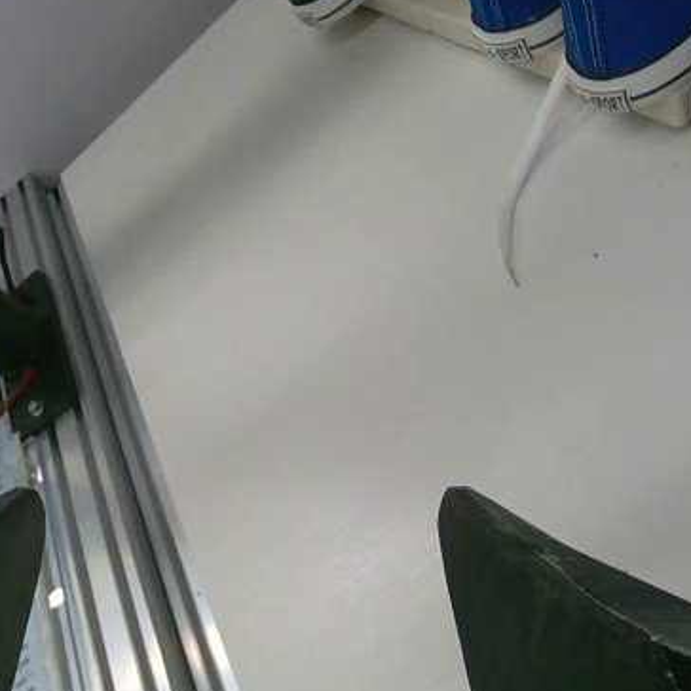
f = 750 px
Can you tell me the distance from the gripper's fingers to the shoe at pixel (x=652, y=10) (meters)? Answer: 0.345m
